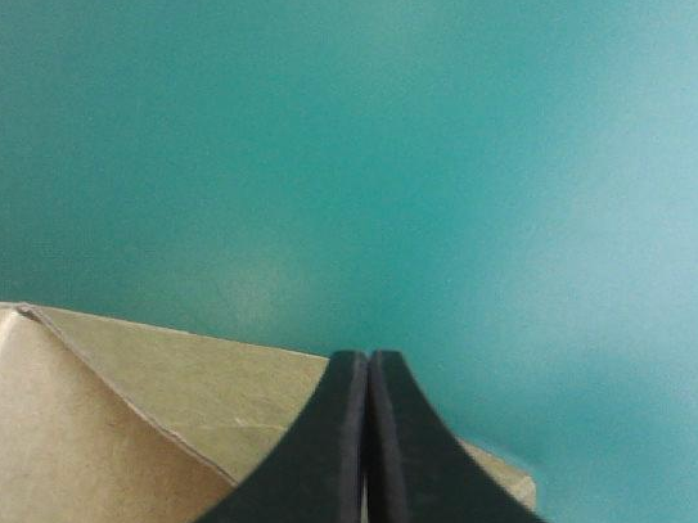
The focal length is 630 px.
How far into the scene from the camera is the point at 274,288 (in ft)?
1.118

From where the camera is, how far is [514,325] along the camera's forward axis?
29.0 centimetres

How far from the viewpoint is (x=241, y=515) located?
70mm

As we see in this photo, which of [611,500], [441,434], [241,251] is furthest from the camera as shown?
[241,251]

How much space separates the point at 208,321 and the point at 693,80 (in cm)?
26.6

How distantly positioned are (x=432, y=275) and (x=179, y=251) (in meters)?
0.151

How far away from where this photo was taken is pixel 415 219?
31.6cm

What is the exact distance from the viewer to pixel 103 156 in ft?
1.319

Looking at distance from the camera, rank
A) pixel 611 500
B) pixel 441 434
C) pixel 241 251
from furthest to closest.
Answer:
1. pixel 241 251
2. pixel 611 500
3. pixel 441 434

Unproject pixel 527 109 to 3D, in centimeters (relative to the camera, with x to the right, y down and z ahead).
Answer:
(8.6, -7.3, 30.2)

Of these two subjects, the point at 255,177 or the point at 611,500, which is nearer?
the point at 611,500

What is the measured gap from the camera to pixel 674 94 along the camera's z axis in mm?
278

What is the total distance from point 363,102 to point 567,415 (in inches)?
7.28

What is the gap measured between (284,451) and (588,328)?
22.3 cm

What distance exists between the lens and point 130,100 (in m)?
0.401

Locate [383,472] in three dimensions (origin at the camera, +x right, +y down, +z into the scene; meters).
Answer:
(0.005, 0.027, 0.084)

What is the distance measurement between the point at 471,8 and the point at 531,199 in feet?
0.352

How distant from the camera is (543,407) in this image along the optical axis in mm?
281

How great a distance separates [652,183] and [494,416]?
124 mm

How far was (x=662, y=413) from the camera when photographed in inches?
10.35

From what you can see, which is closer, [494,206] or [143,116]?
[494,206]

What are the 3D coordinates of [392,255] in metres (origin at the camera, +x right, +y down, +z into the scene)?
(0.022, -0.003, 0.318)

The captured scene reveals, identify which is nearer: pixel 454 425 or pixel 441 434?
pixel 441 434
